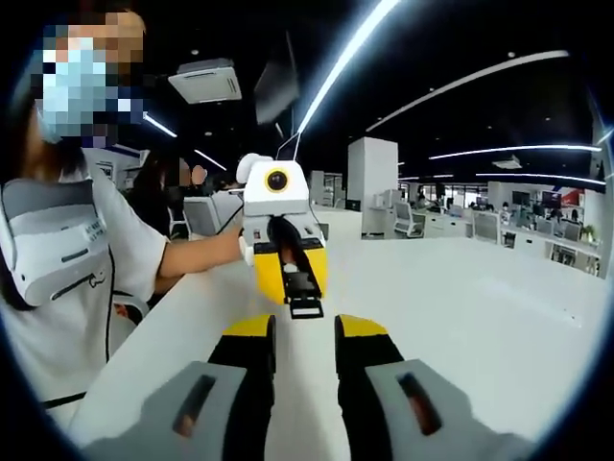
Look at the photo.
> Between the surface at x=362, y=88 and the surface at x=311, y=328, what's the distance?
Roughly 3.80 metres.
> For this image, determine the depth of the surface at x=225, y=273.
0.37 metres.
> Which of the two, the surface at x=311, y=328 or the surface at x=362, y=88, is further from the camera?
Probably the surface at x=362, y=88.
